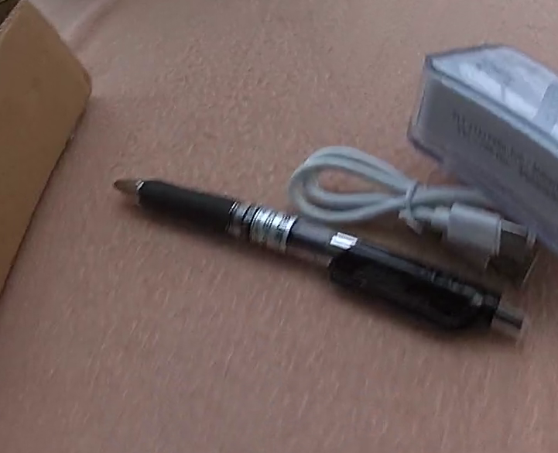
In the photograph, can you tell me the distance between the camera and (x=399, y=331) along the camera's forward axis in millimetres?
132

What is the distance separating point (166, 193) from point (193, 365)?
0.197 feet

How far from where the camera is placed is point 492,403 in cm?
11.6

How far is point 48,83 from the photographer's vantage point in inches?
7.28

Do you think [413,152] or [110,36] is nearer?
[413,152]

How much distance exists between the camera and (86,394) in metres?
0.139

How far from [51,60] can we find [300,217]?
129 mm

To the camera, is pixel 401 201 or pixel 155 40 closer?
pixel 401 201

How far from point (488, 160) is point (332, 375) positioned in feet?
0.241

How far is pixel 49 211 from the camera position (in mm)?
187

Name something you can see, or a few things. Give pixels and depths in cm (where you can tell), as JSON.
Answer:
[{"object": "clear-cased packet", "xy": [540, 157]}, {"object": "coiled white cable", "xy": [385, 204]}, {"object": "black pen", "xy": [316, 246], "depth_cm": 14.1}]

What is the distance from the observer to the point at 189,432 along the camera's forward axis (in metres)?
0.127

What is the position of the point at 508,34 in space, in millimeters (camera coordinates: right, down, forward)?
(108, -96, 194)

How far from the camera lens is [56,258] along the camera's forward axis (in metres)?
0.173

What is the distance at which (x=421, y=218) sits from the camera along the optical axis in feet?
0.449

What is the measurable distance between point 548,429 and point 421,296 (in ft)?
0.172

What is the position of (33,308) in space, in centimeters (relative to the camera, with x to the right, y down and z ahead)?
(-9.2, 2.8, 16.2)

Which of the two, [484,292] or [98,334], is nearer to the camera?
[484,292]
